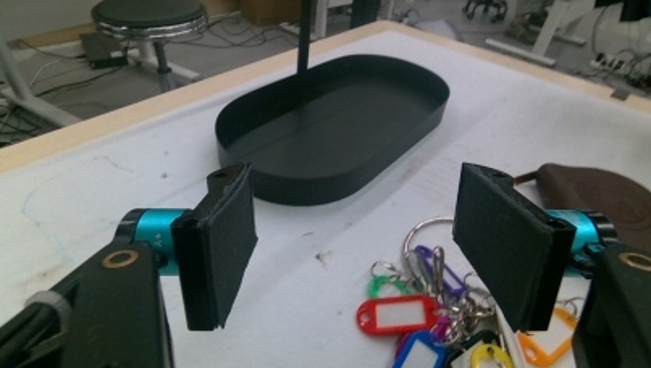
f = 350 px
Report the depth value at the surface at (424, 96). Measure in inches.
approx. 17.4 inches
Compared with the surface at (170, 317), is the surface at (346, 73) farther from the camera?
yes
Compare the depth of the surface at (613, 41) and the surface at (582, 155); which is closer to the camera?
the surface at (582, 155)
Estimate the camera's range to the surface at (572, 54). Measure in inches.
approx. 98.7 inches
